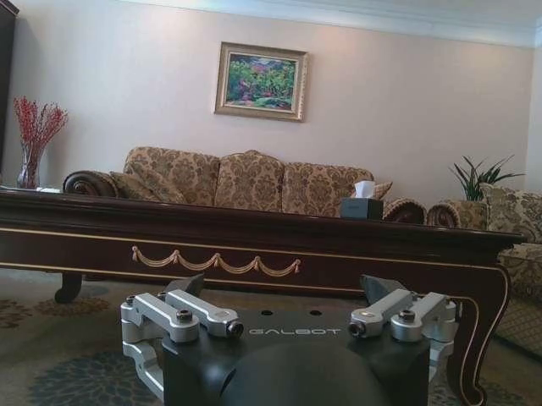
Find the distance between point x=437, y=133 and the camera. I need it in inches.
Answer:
The depth is 120.0 in.
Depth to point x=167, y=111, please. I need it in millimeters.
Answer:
2923 mm or so.
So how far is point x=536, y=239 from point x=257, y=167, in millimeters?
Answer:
1835 mm or so.
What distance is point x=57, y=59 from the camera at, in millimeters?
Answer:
Around 2877 mm.
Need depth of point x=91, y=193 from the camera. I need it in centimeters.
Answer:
Roughly 194.7 cm.
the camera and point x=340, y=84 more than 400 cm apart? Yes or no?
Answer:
no
